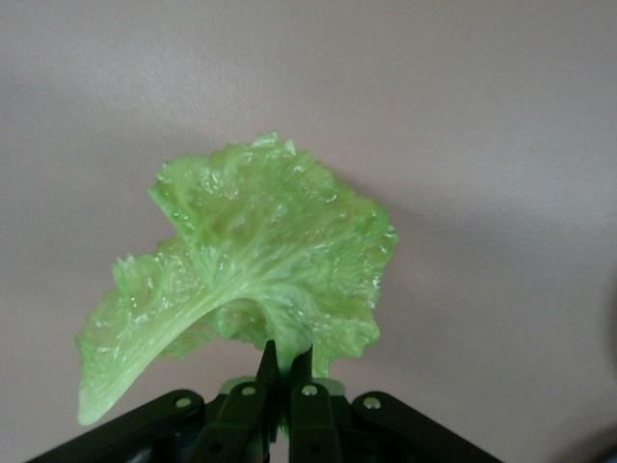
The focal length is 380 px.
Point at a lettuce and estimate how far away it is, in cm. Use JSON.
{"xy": [277, 256], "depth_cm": 14.0}
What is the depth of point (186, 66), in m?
0.231
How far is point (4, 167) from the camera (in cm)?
24.1
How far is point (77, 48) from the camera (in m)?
0.227
